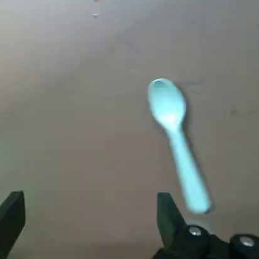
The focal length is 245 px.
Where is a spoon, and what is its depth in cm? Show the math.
Pixel: (177, 140)
Edge pixels: (161, 78), (195, 213)
Span in pixels = √((195 - 161)² + (213 - 78)²) = 139 px
Real span ≈ 16.1 cm
Distance from the camera = focal length · real span / span in pixels = 245 · 16.1 / 139 = 28.4 cm
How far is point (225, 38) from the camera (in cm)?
21.9
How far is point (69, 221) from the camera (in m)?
0.397
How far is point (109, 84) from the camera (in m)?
0.289
